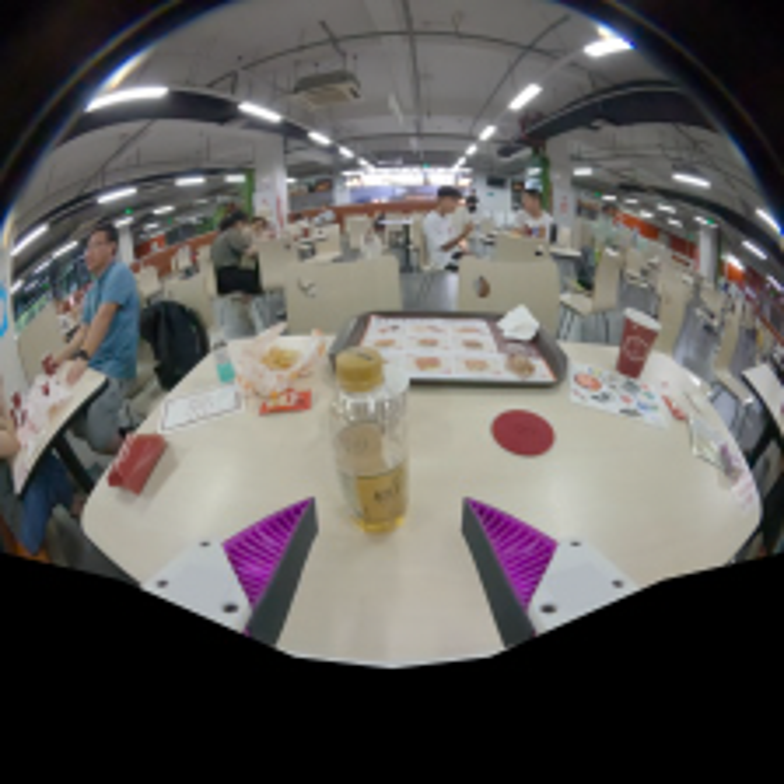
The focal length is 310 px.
The red cup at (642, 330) is placed, relative to the red coaster at (516, 432), to the right in this shot.
The horizontal direction the red cup must move in the image to reach the bottle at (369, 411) is left.
The horizontal direction the tray at (351, 334) must move in the image to reach the red coaster at (516, 432) is right.
Pushing the red cup to the bottle moves it, in depth from the camera, closer
Compared with the bottle, the tray at (351, 334) is, in distance from the camera, farther.
Along the camera's depth axis, the red coaster at (516, 432) relative to the tray at (351, 334) is closer.
